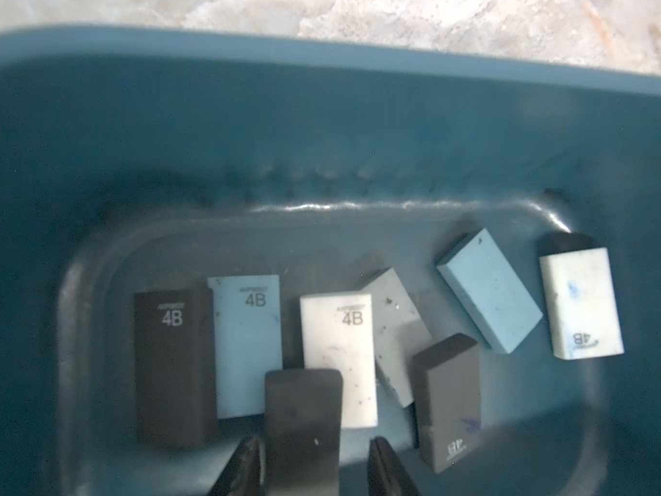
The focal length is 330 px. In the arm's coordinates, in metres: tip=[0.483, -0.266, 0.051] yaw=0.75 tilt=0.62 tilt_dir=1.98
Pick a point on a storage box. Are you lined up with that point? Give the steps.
Storage box: pixel (310, 121)
Going straight down, the gripper lands at: (310, 439)
Error right in the picture ~ -0.006 m
Error up in the picture ~ 0.083 m
Picture right, in the arm's axes = (cos(yaw), sin(yaw)) = (cos(0.75), sin(0.75)) = (0.732, 0.682)
Picture up, in the arm's axes = (-sin(yaw), cos(yaw)) = (-0.682, 0.732)
Move = error right * picture right + error up * picture up = -0.006 * (0.732, 0.682) + 0.083 * (-0.682, 0.732) = (-0.061, 0.057) m
New position = tip + move = (0.483, -0.266) + (-0.061, 0.057) = (0.422, -0.209) m
Distance to move = sqrt((-0.061)**2 + 0.057**2) = 0.083 m
Lined up (within 0.02 m)? 0.083 >= 0.02, so no
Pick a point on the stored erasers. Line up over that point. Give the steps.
Stored erasers: pixel (340, 357)
Going straight down, the gripper lands at: (310, 439)
Error right in the picture ~ 0.011 m
Error up in the picture ~ 0.022 m
Picture right, in the arm's axes = (cos(yaw), sin(yaw)) = (cos(0.75), sin(0.75)) = (0.732, 0.682)
Picture up, in the arm's axes = (-sin(yaw), cos(yaw)) = (-0.682, 0.732)
Move = error right * picture right + error up * picture up = 0.011 * (0.732, 0.682) + 0.022 * (-0.682, 0.732) = (-0.007, 0.024) m
New position = tip + move = (0.483, -0.266) + (-0.007, 0.024) = (0.476, -0.242) m
Distance to move = sqrt((-0.007)**2 + 0.024**2) = 0.025 m
Lined up already (within 0.02 m)? 0.025 >= 0.02, so no
